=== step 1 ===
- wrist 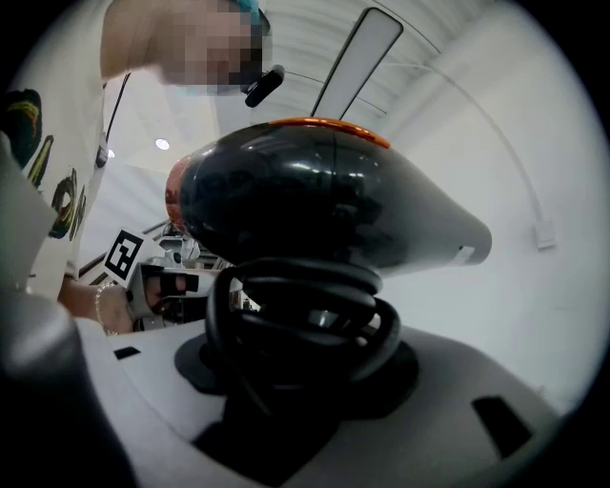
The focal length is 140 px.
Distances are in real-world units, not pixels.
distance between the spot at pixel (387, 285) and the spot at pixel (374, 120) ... 140.4 centimetres
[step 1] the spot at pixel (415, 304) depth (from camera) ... 70.3 centimetres
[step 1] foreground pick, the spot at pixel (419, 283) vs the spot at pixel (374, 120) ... the spot at pixel (419, 283)
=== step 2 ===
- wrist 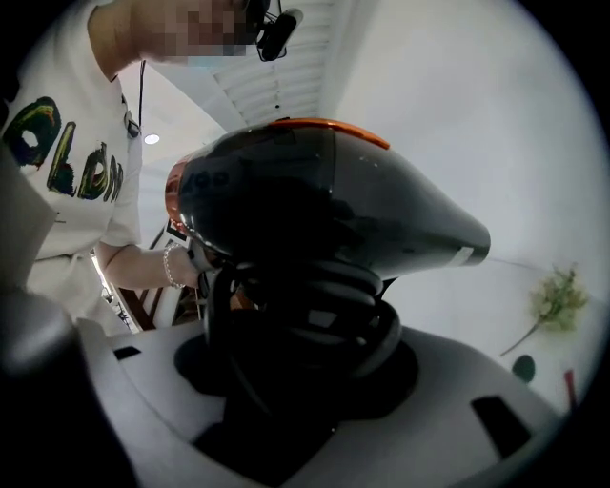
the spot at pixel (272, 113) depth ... 147.0 centimetres
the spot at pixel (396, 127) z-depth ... 68.0 centimetres
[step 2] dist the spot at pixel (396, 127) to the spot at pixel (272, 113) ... 158.6 centimetres
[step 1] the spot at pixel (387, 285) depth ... 95.2 centimetres
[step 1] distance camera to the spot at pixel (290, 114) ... 98.5 centimetres
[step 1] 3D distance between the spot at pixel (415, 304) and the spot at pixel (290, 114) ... 168.9 centimetres
